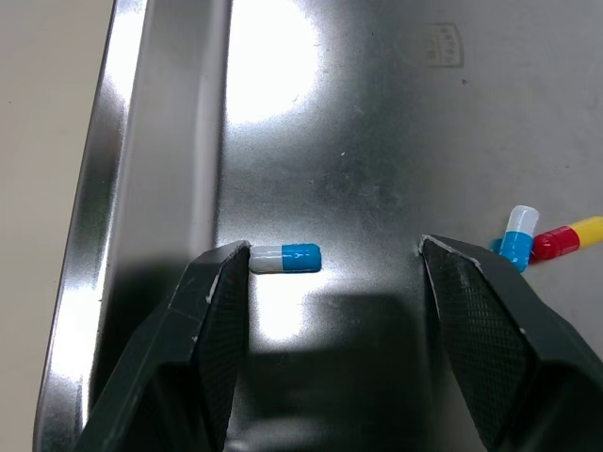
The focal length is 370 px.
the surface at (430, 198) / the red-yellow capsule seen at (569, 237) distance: 4 cm
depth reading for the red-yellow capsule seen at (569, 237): 10 cm
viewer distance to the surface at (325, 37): 13 cm
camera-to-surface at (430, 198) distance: 11 cm
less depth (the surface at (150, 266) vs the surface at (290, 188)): the surface at (150, 266)
